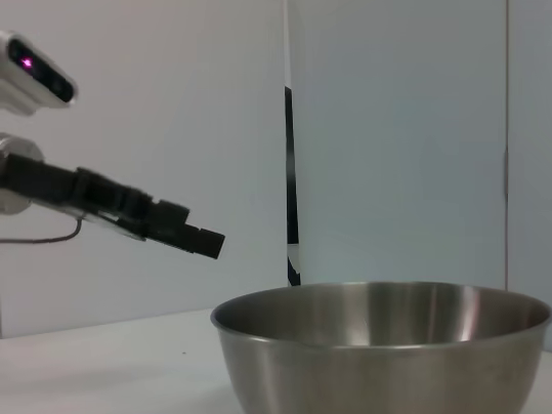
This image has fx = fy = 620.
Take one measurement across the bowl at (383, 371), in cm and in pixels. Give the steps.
Real span ≈ 17.8 cm
Edge pixels: (231, 380), (534, 380)
Span in pixels = 534 - 231 = 303 px
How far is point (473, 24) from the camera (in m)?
0.674
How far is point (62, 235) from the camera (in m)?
0.792
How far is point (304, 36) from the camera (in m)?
0.909
